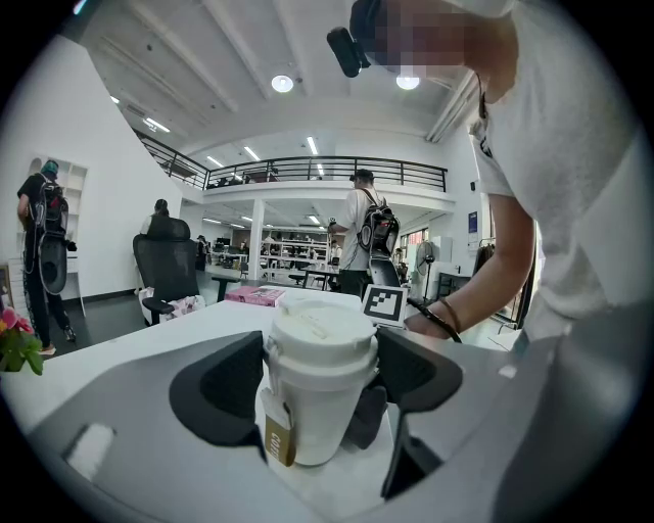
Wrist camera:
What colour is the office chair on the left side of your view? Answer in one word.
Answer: Black
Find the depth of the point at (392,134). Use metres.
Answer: approximately 3.53 metres
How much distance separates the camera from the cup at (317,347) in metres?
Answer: approximately 0.06 metres
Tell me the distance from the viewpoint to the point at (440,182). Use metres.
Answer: approximately 3.45 metres
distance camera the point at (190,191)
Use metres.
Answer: approximately 3.68 metres
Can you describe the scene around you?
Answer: I am in a bright, open indoor workspace with white walls, ceiling lights and a railed upper level. Someone stands close by on the right, and other people are further back, some wearing backpacks. Desks, chairs and shelves can be seen in the room.
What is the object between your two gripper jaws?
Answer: It is a lidded takeaway cup.
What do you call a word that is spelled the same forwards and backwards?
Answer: A palindrome
